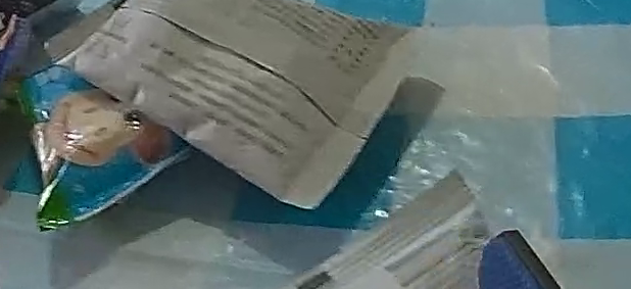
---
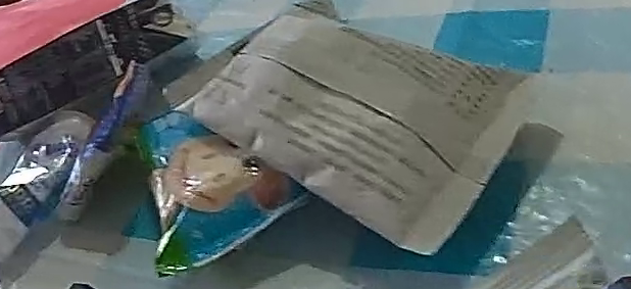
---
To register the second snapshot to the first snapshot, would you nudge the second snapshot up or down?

up

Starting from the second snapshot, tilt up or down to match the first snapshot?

down

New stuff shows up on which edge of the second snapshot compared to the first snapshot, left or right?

left

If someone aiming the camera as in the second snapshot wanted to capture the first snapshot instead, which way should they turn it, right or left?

right

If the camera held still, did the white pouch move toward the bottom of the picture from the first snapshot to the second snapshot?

yes

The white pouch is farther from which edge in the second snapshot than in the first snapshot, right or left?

left

